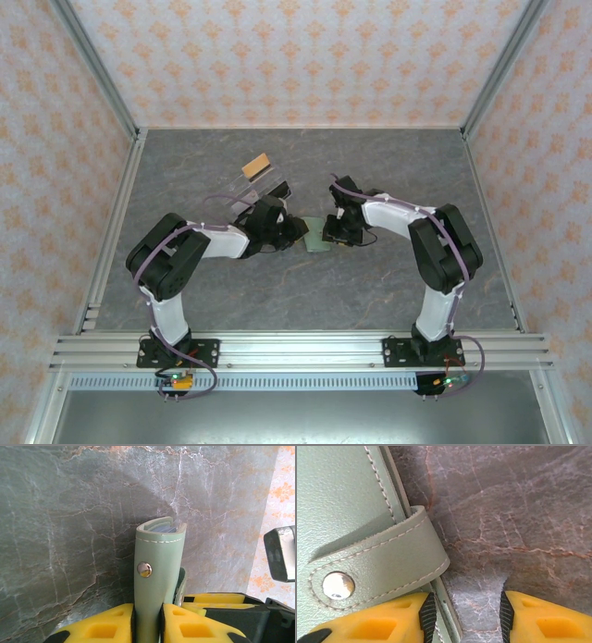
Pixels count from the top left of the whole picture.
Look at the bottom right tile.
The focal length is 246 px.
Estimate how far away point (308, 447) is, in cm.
7.9
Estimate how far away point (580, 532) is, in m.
0.074
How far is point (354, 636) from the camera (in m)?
0.063
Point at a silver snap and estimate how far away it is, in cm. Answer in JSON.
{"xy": [338, 585], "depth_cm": 8.6}
